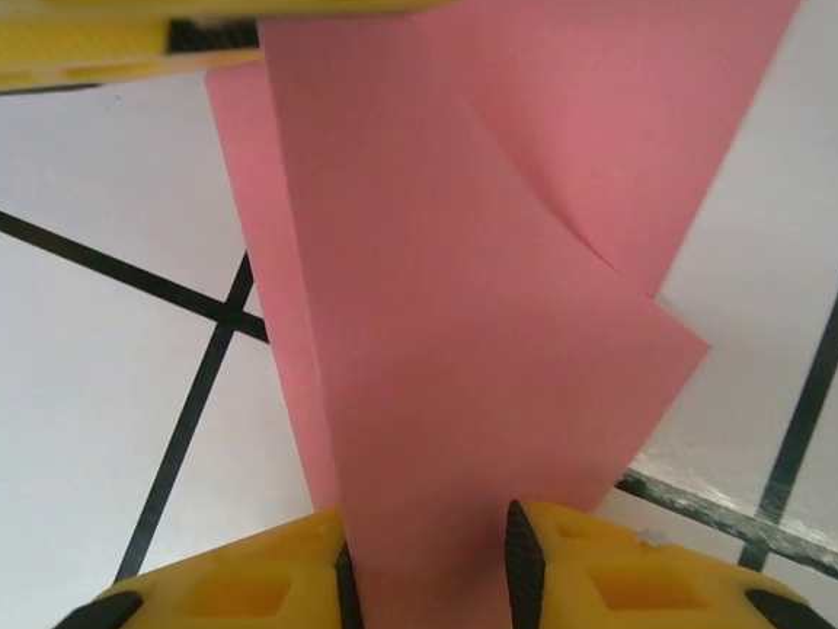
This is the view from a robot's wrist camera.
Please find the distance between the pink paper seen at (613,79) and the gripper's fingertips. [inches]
It's 3.3 inches.
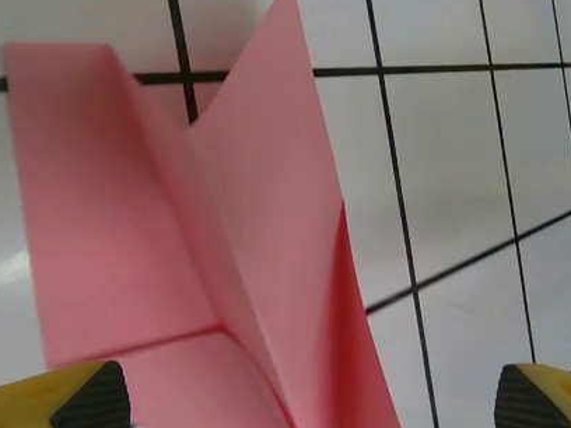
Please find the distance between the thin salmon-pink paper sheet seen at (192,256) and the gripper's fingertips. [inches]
It's 3.6 inches.
